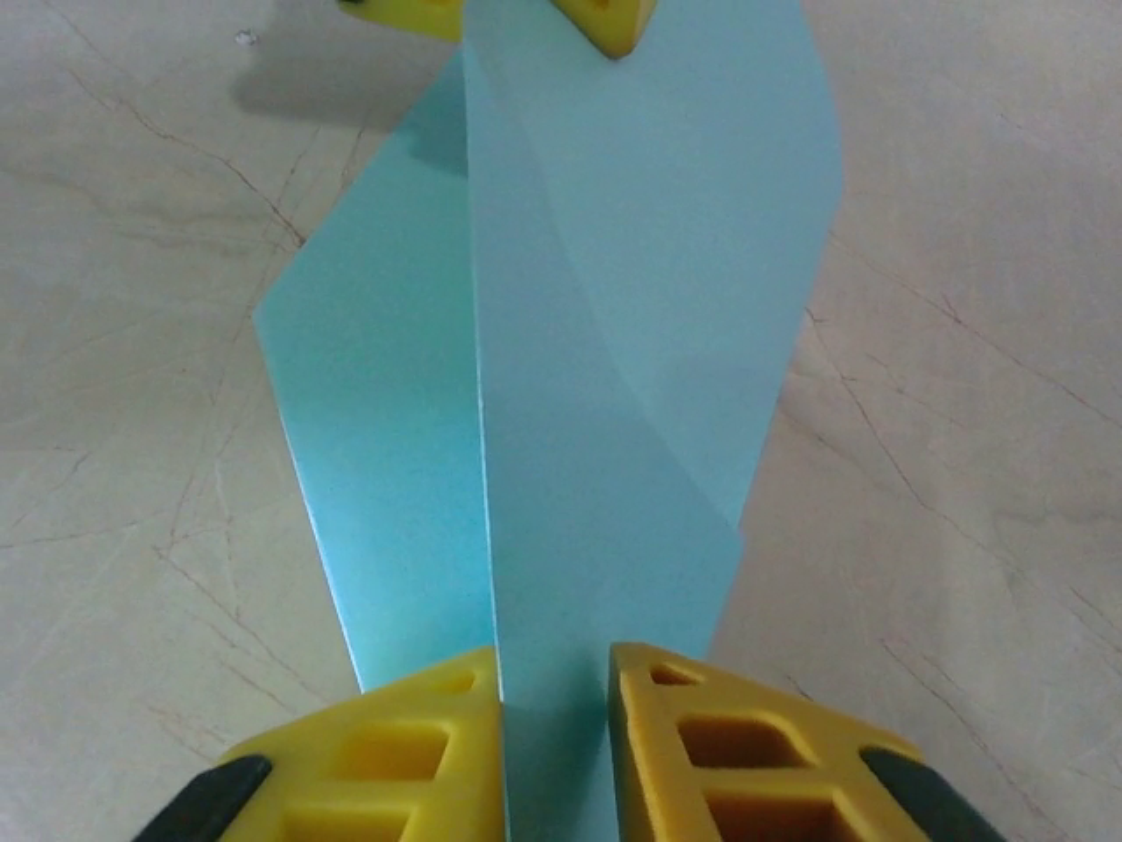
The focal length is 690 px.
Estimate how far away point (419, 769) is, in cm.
7.3
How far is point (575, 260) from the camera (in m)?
0.134
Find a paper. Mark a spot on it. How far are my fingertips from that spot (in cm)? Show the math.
Where the fingertips would meet: at (564, 683), depth ≈ 9.3 cm
Paper: at (369, 320), depth ≈ 12.4 cm
Ahead = object depth - fingertip depth = 12.4 - 9.3 = 3.1 cm
Right of the fingertips ≈ -3.5 cm
Down from the fingertips ≈ -5.4 cm
Total distance = √(ahead² + right² + down²) = √(3.1² + (-3.5)² + (-5.4)²) = 7.1 cm
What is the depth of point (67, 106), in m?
0.130
